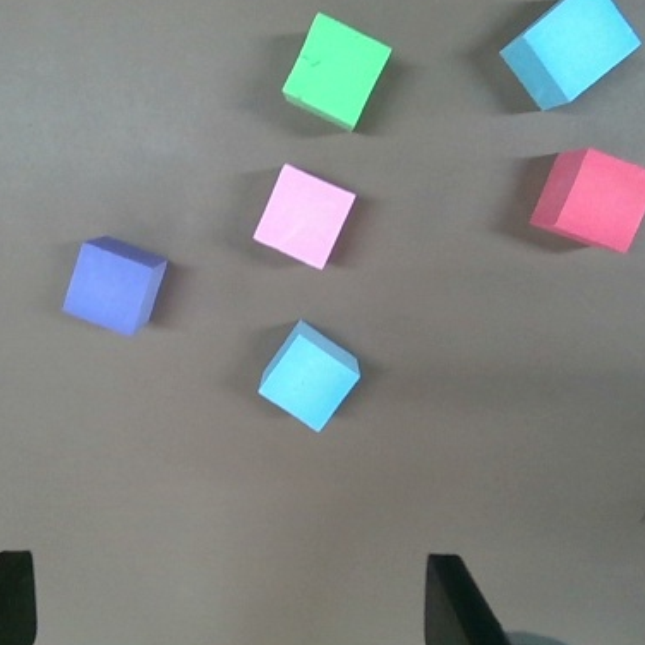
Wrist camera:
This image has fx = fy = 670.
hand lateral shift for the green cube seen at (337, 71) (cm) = right: 6
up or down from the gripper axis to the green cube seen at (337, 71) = up
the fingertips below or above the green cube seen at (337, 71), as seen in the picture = below
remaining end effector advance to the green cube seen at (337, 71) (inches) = 13
